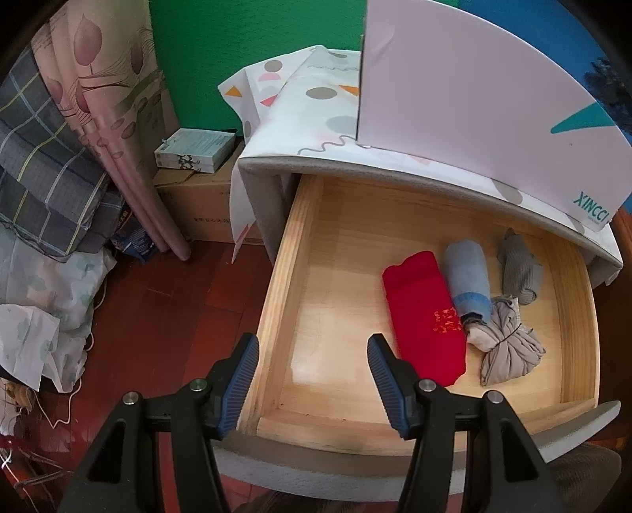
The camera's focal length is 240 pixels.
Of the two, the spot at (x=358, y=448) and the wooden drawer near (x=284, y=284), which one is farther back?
wooden drawer near (x=284, y=284)
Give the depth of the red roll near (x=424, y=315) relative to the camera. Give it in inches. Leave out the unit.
7.8
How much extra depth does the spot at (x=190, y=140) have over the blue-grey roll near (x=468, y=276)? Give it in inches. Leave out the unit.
11.1
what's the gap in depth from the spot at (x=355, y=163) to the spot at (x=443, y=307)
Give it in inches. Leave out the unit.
2.0
